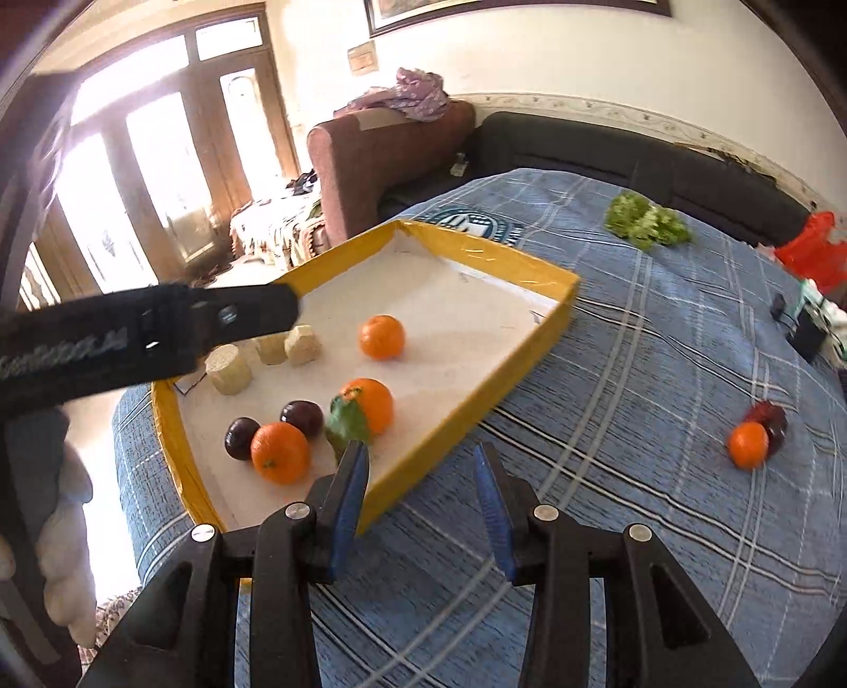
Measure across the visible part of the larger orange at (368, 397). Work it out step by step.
Actual size ≈ 3.5 cm
Edges: (354, 379), (390, 424)
Apparent size = √((390 − 354)² + (424 − 379)²) = 58 px
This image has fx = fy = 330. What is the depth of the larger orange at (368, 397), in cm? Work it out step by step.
Depth = focal length × actual size ÷ apparent size = 330 × 3.5 ÷ 58 = 19.9 cm
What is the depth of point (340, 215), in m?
1.286
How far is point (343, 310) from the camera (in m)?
0.306
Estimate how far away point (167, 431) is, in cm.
18.2
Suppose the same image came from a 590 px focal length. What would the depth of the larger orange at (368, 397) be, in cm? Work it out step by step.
Depth = focal length × actual size ÷ apparent size = 590 × 3.5 ÷ 58 = 35.6 cm
